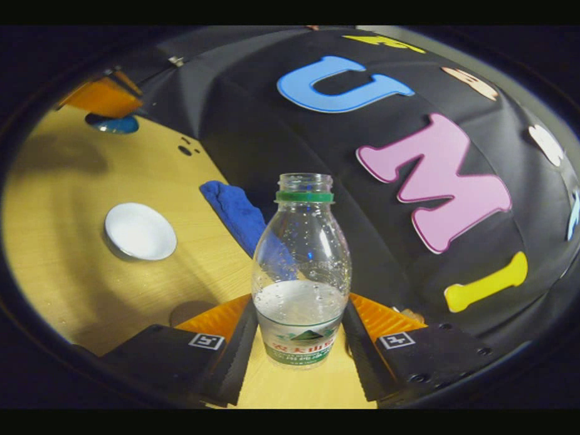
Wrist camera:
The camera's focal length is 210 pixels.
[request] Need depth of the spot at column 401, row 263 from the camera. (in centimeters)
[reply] 42.5 centimeters.
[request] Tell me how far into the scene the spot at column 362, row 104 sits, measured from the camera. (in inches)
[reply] 15.3 inches.
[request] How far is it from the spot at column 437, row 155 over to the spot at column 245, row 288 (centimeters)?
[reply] 52.8 centimeters.
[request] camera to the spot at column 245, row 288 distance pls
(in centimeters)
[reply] 31.0 centimeters.
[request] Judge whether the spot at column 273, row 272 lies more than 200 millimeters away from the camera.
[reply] No.
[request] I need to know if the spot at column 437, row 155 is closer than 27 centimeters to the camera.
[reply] No.
